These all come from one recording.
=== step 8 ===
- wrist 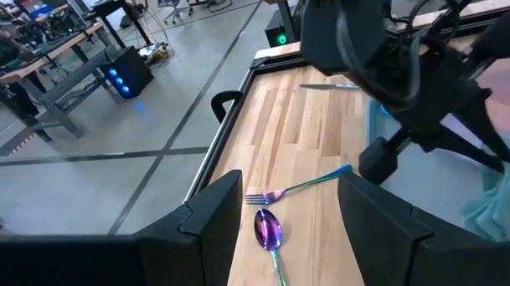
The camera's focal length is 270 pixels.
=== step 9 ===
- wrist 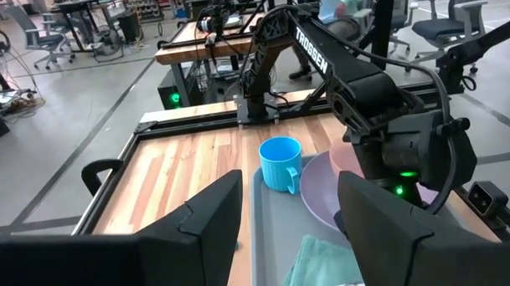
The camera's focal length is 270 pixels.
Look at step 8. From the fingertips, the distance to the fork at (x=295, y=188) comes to 39.6 centimeters.
